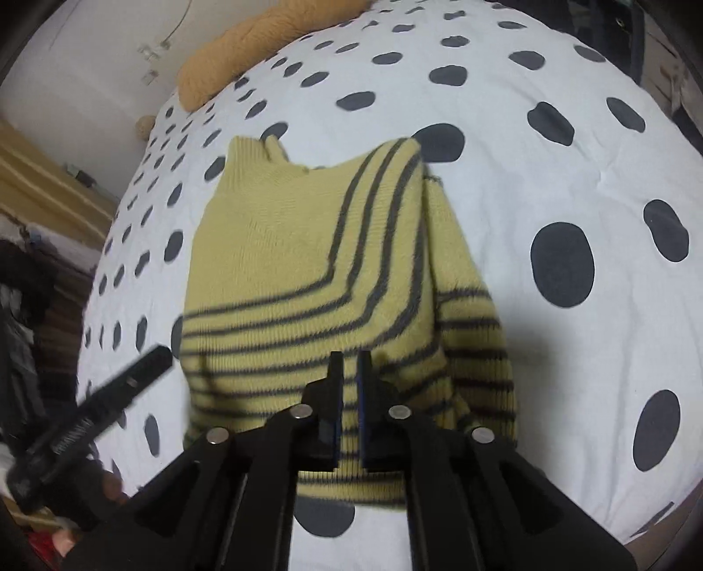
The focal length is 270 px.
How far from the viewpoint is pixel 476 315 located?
0.459 feet

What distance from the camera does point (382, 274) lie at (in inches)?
5.91

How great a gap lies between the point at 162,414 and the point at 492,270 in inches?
16.77

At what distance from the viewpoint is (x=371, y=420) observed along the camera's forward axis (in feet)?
0.25

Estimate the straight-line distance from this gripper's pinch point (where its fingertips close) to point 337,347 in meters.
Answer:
0.03

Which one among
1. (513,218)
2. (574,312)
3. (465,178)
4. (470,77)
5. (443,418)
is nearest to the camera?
(443,418)

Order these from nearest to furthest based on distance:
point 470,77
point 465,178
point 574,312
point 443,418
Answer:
point 443,418
point 574,312
point 465,178
point 470,77

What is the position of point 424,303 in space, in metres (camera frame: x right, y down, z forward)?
(0.040, 0.007, 0.140)

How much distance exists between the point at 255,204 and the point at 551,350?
0.860 feet

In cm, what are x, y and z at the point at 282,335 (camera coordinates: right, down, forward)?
(-4.3, 3.0, 16.9)

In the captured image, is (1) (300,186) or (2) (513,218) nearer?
(2) (513,218)

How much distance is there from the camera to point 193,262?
233 mm

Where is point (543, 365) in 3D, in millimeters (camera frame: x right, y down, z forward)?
(129, 50, 140)

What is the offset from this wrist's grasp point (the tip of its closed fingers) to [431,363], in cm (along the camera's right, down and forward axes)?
(4.2, 0.2, 0.3)

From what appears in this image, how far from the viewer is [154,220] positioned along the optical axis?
495 millimetres

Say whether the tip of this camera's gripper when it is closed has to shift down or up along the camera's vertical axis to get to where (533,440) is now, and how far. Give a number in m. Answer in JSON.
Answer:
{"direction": "down", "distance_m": 0.061}

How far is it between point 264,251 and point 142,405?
366 mm

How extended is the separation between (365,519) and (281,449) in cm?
16.4

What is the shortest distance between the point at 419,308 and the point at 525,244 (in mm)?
111

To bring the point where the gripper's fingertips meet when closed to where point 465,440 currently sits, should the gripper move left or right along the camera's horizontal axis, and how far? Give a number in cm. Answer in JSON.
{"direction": "right", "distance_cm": 3.4}

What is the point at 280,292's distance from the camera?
179 millimetres

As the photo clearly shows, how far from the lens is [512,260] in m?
0.17

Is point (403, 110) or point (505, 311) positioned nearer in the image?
point (505, 311)

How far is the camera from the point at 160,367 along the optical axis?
142 mm

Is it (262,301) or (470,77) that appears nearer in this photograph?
(262,301)

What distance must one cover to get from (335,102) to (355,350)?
14.86 inches

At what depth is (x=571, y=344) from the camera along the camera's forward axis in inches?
5.32
